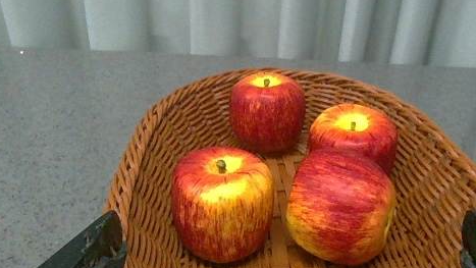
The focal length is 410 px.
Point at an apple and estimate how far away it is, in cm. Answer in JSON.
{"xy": [342, 197], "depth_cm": 23.7}
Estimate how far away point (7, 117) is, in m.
0.455
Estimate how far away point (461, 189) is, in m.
0.272
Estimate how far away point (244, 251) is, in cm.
25.2
